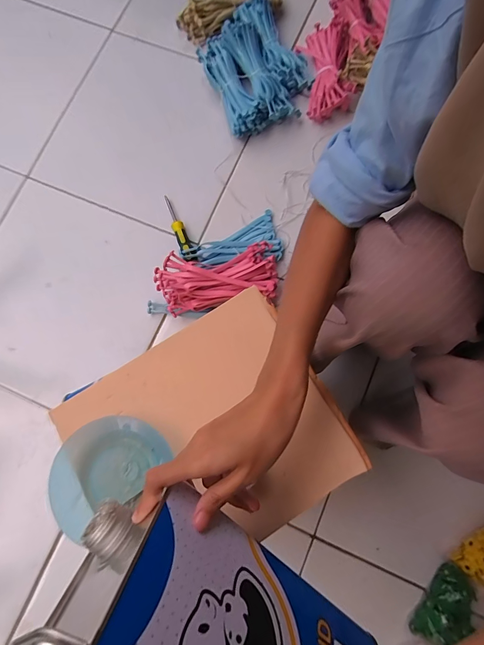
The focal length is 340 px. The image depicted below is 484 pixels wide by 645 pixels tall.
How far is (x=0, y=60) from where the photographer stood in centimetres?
77.6

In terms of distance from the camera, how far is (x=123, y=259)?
68.5 centimetres

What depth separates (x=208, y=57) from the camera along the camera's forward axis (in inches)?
27.29

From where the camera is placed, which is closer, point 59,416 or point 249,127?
point 59,416

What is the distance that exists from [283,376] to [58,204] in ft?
2.08

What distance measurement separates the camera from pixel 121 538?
269 millimetres

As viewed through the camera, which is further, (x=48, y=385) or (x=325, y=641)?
(x=48, y=385)

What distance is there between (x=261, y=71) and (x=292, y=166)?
0.19 m

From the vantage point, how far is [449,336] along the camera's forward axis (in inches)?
9.94

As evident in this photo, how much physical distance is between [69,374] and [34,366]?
6.4 cm

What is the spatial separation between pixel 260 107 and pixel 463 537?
0.83 m

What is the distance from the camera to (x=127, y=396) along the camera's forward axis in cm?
38.6

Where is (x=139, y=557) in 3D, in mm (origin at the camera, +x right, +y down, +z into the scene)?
(-65, 148, 216)

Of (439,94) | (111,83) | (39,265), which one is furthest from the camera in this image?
(111,83)

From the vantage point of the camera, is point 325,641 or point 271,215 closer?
point 325,641

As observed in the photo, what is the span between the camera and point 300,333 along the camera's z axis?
0.29 m

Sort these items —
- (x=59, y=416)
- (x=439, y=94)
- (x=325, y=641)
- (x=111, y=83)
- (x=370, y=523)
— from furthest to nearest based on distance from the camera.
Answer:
(x=111, y=83), (x=370, y=523), (x=59, y=416), (x=325, y=641), (x=439, y=94)

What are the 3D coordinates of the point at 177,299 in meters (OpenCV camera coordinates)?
(-0.117, -0.042, 0.617)

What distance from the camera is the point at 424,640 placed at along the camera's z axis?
51.9 centimetres

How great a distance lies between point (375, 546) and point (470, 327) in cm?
49.7

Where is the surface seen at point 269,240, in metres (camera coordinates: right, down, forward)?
(0.051, -0.154, 0.645)

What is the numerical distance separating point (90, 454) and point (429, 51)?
1.418 ft

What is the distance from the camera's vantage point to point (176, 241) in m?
0.69
